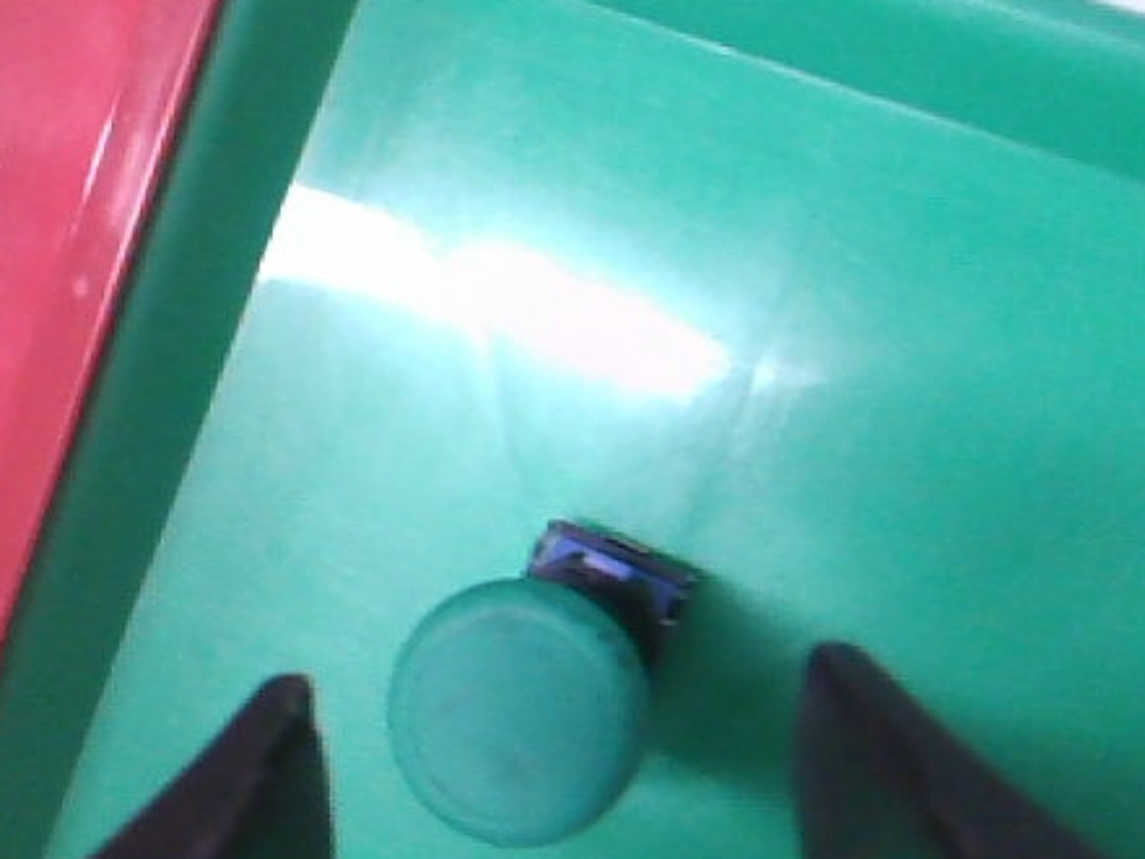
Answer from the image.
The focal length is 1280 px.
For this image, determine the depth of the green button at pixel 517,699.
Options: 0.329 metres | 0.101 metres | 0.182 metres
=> 0.182 metres
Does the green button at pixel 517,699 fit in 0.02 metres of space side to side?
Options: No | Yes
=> No
